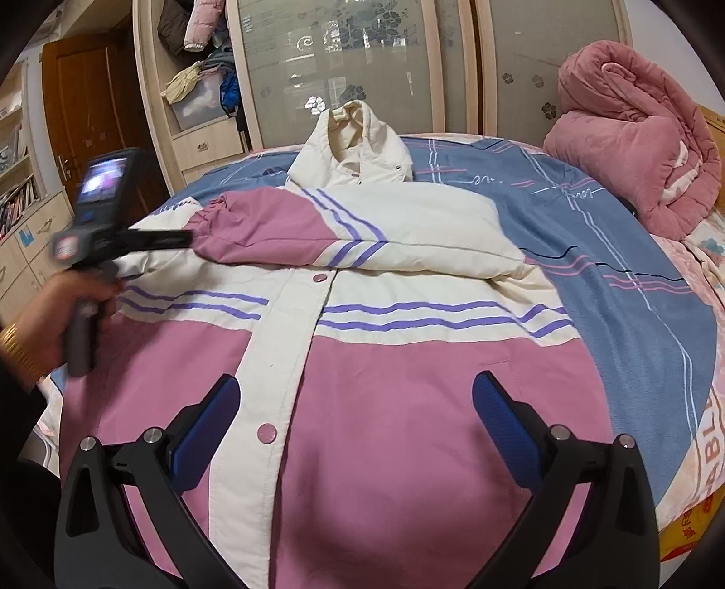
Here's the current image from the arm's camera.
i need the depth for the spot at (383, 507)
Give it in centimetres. It's roughly 12.9 centimetres from the lens.
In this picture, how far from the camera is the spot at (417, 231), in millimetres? Somewhere near 282 millimetres.
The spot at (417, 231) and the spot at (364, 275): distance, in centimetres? It comes to 7.3 centimetres.
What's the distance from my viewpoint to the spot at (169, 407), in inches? 6.9 inches, roughly.
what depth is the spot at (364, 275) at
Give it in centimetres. It's roughly 28.9 centimetres from the lens.
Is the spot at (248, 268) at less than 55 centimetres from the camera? yes
